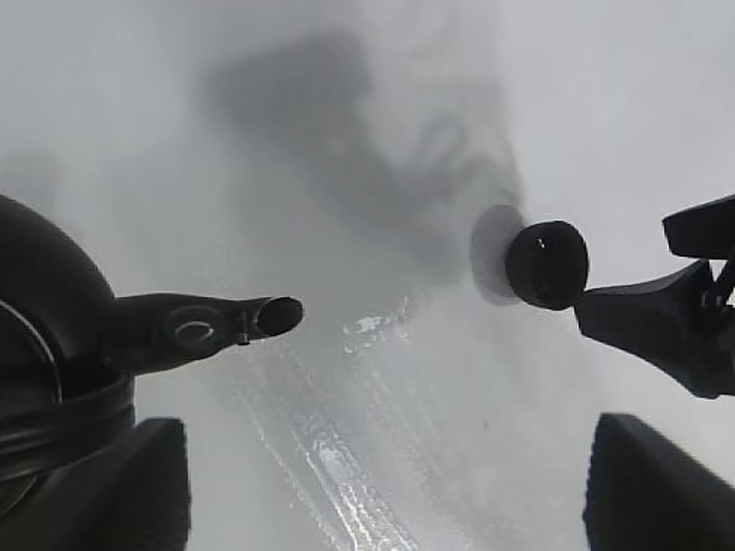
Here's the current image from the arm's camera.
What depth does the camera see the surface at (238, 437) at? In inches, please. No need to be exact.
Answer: It's 14in away.
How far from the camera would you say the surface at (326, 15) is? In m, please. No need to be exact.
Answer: It's 0.37m away.
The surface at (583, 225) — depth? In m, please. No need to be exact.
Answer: About 0.48m from the camera.
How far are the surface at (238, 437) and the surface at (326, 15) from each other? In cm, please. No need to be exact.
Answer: Looks like 21cm.
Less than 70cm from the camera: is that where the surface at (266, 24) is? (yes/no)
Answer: Yes
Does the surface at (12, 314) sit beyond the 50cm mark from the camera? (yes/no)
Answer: No
